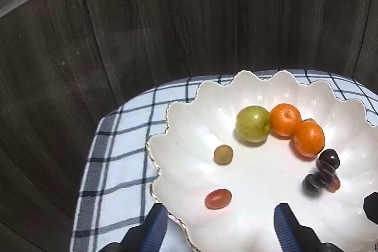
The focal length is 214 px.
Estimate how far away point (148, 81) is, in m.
0.465
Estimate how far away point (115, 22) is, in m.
0.322
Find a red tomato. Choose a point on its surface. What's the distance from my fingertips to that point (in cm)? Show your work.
Where the fingertips would meet: pixel (219, 208), depth ≈ 13.1 cm
Red tomato: pixel (218, 198), depth ≈ 21.6 cm
Forward = object depth - fingertip depth = 21.6 - 13.1 = 8.5 cm
Right of the fingertips ≈ -0.1 cm
Down from the fingertips ≈ 1.3 cm
Straight-line distance = sqrt(forward^2 + right^2 + down^2) = sqrt(8.5^2 + (-0.1)^2 + 1.3^2) = 8.6 cm
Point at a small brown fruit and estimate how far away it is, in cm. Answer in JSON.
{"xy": [223, 154], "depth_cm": 25.8}
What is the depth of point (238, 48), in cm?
66.0
